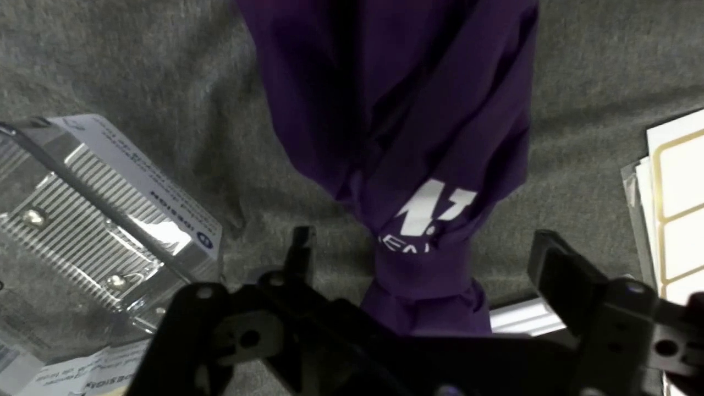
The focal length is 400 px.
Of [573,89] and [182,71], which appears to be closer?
[182,71]

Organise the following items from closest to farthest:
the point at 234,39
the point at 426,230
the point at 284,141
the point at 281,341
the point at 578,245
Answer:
the point at 281,341 < the point at 284,141 < the point at 426,230 < the point at 234,39 < the point at 578,245

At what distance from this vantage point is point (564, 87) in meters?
0.215

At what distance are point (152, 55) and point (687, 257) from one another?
1.130ft

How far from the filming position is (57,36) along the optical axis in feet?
0.580

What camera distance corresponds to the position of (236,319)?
107 mm

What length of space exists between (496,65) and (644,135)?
0.159 metres

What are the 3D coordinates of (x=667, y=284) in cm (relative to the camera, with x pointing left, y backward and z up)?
(-21.6, -27.8, -5.8)

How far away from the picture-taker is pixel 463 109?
0.133m

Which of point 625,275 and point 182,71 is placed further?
point 625,275

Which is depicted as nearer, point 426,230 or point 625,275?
point 426,230

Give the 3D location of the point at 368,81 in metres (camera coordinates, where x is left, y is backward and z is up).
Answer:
(-0.005, -0.125, 0.037)

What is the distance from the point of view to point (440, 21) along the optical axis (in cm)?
12.2

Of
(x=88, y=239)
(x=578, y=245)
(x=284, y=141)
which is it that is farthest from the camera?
(x=578, y=245)

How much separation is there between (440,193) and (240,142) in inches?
4.36

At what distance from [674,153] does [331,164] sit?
0.721 ft

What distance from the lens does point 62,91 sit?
186 mm

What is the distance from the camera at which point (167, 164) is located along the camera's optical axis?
204 millimetres

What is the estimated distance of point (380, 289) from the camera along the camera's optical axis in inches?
7.78

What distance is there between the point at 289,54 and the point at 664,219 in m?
0.264

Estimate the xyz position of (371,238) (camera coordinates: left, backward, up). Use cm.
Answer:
(-1.1, -23.8, -2.3)

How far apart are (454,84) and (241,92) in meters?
0.111

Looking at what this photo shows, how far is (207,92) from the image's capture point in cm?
19.4
